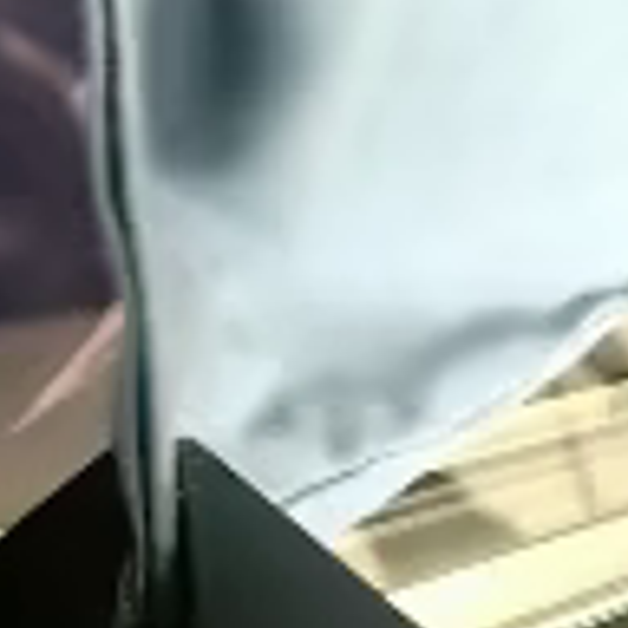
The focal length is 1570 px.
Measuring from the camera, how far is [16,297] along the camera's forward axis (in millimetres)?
234

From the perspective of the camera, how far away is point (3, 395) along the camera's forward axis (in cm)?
24.5

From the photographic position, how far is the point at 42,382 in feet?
0.817

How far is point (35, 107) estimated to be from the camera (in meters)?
0.215

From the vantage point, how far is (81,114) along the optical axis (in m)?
0.221

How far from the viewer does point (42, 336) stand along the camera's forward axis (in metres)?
0.243

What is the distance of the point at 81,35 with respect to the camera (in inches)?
8.37
